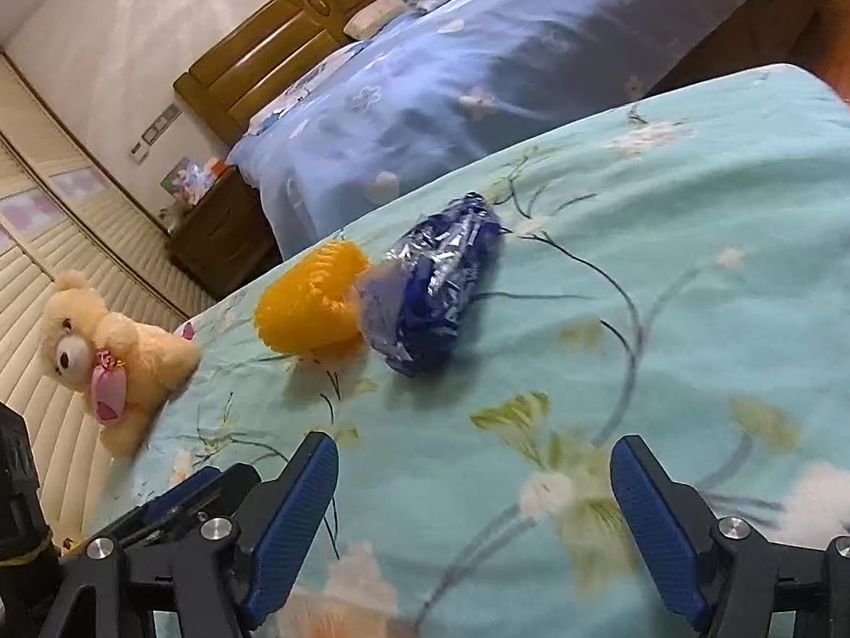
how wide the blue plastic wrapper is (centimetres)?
About 4.6 centimeters.
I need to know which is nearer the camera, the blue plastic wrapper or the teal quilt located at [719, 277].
The teal quilt.
